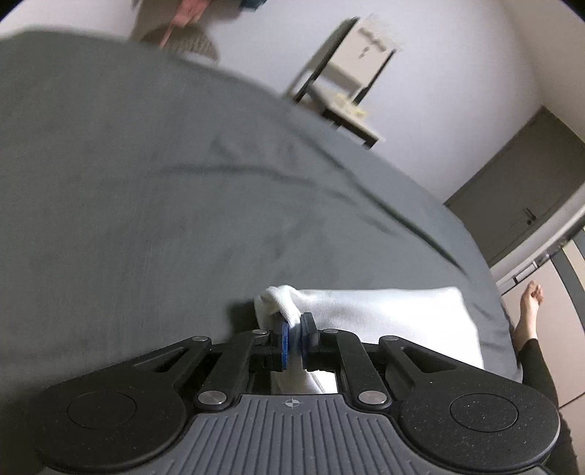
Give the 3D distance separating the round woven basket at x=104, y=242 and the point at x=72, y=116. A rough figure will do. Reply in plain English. No round woven basket in view, so I can't say.
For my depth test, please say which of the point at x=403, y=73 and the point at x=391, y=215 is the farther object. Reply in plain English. Of the point at x=403, y=73 and the point at x=391, y=215, the one sitting further away is the point at x=403, y=73.
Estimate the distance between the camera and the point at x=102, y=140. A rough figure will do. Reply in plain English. The point at x=102, y=140 lies at roughly 162 millimeters from the camera.
